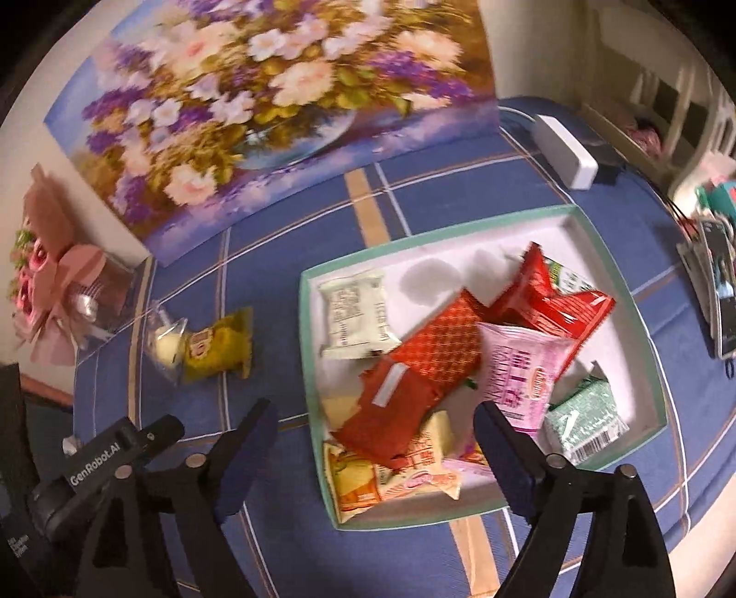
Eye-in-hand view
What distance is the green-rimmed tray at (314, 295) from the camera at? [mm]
It's 272 mm away.
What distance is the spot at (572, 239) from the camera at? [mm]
It's 232 mm away.
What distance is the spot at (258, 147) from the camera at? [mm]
It's 289 mm away.
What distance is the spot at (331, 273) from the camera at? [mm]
It's 267 mm away.
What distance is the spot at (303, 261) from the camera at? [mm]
It's 308 mm away.
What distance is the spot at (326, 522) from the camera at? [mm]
It's 204 mm away.
